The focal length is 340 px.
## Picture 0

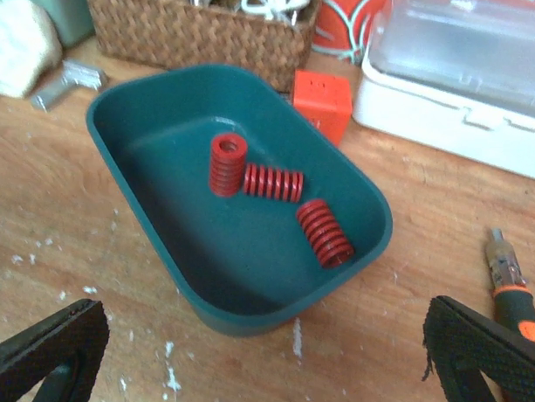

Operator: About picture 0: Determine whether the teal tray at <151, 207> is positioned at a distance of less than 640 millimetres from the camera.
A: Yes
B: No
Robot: A
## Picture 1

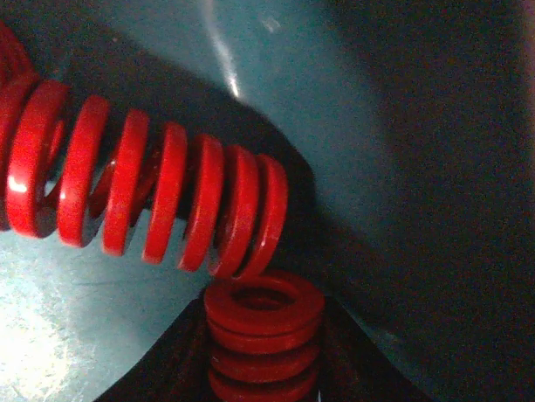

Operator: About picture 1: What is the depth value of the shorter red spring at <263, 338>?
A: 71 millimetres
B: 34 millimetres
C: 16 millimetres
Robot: A
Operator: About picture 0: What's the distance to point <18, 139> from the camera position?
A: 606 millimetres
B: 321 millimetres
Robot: B
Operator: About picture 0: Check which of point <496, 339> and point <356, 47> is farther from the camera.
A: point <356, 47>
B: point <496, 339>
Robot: A
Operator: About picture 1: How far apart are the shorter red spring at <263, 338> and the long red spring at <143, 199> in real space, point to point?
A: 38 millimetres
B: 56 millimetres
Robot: A
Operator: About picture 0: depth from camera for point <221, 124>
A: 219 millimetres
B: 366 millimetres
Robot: B
